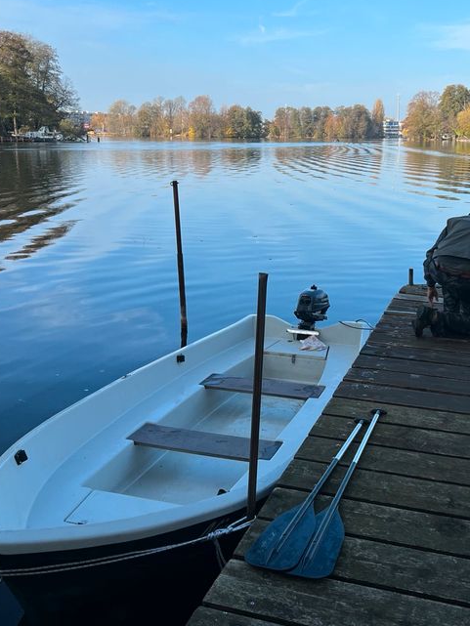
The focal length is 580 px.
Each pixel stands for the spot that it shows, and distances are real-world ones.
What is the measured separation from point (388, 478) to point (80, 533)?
1.90m

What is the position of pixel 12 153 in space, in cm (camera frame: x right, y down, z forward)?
(-2281, -1645, 5991)

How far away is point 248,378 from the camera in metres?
7.01

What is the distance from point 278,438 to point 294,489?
162 cm

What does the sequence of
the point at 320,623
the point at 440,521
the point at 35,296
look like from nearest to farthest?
the point at 320,623 < the point at 440,521 < the point at 35,296

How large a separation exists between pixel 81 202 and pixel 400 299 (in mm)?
20761

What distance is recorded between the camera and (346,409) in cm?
486

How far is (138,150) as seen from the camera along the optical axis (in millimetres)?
77787

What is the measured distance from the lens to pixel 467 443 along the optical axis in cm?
422

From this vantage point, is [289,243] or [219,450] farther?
[289,243]

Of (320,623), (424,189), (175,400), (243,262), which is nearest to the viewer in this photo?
(320,623)

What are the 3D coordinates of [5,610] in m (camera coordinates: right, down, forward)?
(-1.58, 2.04, 4.39)

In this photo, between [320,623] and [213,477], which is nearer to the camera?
[320,623]

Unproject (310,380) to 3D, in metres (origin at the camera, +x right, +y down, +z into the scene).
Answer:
(0.94, 0.82, 7.30)

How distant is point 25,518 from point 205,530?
1.24 meters

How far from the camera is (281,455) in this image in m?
4.92

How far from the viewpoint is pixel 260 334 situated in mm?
3849

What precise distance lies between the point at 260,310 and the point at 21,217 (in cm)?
2004

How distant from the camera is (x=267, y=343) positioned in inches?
316

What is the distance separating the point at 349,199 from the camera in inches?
1062

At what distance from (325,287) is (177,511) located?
958cm

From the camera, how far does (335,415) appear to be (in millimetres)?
4758

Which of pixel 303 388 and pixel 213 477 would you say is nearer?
pixel 213 477
